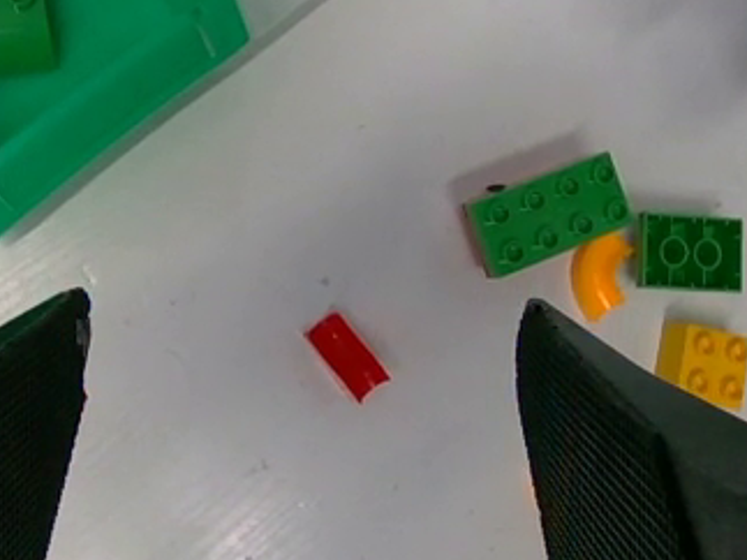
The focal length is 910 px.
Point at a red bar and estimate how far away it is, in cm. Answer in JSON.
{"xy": [345, 352], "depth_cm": 35.2}
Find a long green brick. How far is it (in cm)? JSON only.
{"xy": [546, 216], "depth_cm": 35.8}
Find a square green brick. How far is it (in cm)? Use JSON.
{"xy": [688, 248], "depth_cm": 38.0}
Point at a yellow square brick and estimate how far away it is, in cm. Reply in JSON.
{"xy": [708, 362], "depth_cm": 38.0}
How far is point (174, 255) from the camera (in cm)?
35.2
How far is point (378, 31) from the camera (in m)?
0.377
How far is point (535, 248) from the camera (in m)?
0.356
